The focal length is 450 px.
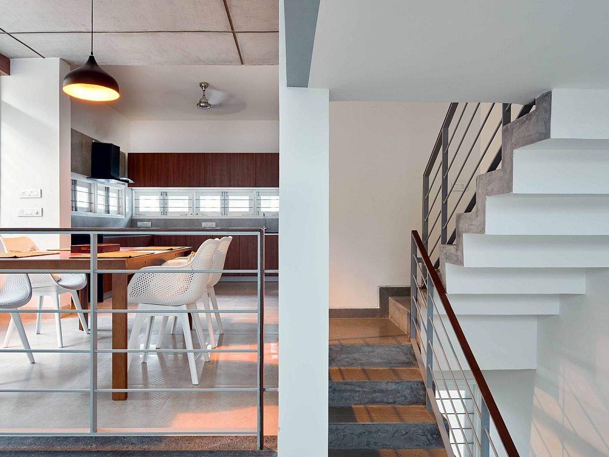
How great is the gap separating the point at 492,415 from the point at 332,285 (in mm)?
2335

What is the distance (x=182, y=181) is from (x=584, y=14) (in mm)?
7218

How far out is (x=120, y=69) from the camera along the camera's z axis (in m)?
5.56

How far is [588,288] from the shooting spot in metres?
3.12

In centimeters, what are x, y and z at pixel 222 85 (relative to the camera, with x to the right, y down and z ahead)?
(-114, -197, 620)

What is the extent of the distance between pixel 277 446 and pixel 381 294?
2.56 metres

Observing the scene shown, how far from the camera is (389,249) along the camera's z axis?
4410mm

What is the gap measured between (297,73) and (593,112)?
50.7 inches

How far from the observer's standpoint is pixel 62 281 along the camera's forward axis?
366cm

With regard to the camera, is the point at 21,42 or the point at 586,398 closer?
the point at 586,398

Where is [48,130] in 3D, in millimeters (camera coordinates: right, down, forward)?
(-2695, -1032, 4674)

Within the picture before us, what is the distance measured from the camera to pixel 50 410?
2.27 m

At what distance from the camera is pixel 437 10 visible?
4.30 feet

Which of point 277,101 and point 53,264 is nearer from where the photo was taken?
point 53,264

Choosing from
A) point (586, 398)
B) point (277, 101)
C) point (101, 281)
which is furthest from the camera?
point (277, 101)

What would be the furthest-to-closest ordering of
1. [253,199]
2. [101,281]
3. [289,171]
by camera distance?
[253,199]
[101,281]
[289,171]

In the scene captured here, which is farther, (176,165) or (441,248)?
(176,165)

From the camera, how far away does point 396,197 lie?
14.5ft

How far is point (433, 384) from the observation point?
3.29 meters

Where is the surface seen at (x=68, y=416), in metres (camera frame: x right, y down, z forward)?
(-1.18, 0.94, 2.21)

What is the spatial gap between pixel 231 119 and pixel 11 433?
6.77 meters

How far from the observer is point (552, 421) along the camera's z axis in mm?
3458

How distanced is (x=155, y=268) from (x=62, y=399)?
0.93 metres
